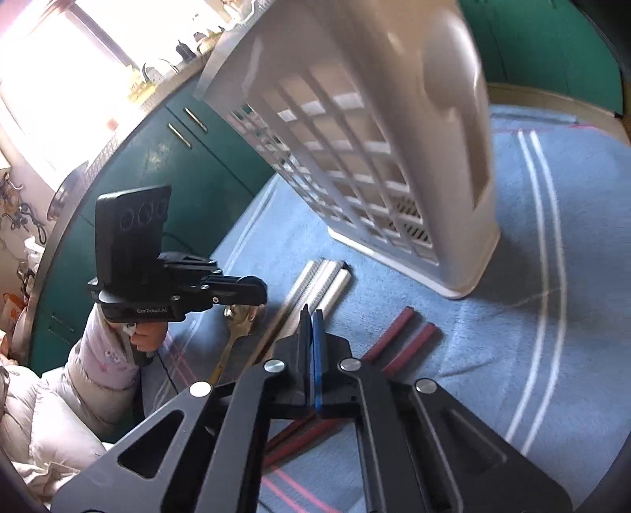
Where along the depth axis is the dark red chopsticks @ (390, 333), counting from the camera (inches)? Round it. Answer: 5 in
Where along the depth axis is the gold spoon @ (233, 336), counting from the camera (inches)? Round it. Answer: 8 in
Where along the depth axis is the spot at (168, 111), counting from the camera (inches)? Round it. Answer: 18 in
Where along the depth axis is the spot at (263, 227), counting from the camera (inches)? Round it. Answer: 10 in
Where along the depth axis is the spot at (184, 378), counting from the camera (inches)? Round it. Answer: 8 in
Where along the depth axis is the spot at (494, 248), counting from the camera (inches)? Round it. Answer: 4 in
